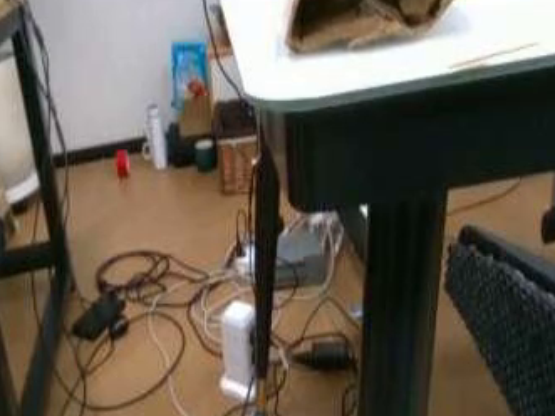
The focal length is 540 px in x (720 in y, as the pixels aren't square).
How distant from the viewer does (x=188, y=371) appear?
1.36 meters

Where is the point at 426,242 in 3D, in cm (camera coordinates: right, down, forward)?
(8.6, 1.5, 33.7)

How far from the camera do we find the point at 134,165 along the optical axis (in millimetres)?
2496

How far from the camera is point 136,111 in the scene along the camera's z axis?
2.56 meters

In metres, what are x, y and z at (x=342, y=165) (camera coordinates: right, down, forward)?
(0.030, -0.015, 0.264)

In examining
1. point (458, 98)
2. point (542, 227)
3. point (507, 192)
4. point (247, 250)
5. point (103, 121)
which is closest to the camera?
point (458, 98)

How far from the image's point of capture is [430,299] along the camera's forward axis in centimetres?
35.4

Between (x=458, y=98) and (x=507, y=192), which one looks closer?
(x=458, y=98)

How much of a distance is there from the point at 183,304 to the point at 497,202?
1082 mm

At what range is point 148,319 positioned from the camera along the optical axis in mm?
1539

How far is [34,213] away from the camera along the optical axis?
7.151 ft

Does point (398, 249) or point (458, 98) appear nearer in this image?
point (458, 98)

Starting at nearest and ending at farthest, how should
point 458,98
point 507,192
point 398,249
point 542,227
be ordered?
point 458,98, point 398,249, point 542,227, point 507,192

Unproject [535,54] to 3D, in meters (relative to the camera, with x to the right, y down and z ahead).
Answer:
(0.108, -0.049, 0.252)

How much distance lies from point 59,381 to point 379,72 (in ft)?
4.28

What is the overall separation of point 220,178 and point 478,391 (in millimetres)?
1173

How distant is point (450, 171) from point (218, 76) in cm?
209.2

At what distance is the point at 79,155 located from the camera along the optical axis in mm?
2558

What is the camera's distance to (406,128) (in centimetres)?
25.8

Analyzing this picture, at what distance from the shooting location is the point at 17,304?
64.19 inches

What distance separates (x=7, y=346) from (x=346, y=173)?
149.0 centimetres

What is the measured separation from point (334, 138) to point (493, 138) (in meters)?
0.07

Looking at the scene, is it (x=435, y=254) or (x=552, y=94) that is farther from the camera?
(x=435, y=254)
